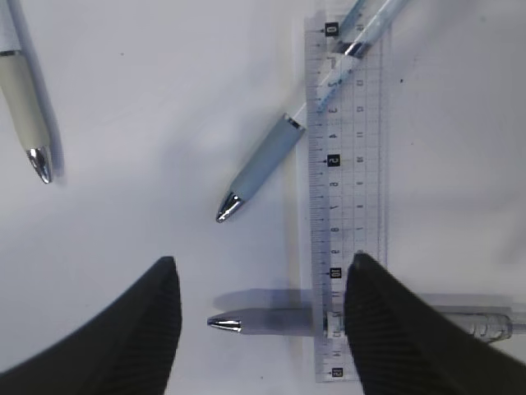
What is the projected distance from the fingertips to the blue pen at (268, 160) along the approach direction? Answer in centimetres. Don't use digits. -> six centimetres
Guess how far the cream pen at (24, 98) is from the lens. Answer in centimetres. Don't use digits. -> seventeen centimetres
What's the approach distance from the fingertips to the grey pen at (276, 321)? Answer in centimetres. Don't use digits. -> four centimetres
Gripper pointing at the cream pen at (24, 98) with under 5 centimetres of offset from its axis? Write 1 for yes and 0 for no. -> 0
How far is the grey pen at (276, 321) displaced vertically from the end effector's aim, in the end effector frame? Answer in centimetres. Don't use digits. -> six centimetres down
